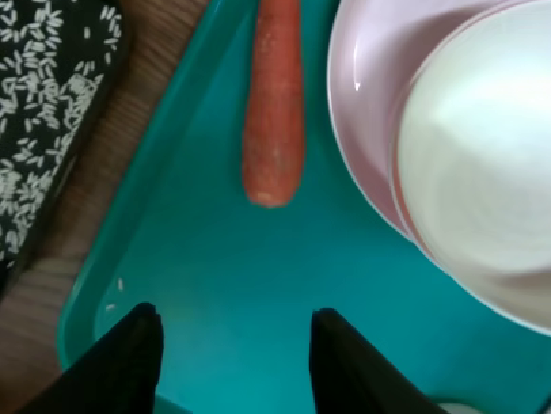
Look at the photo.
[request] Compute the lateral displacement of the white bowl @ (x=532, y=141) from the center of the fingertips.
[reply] Right: 13.2 cm
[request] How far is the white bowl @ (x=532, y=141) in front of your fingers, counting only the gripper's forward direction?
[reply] 11.1 cm
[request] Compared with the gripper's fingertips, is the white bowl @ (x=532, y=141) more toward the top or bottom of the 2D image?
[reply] Top
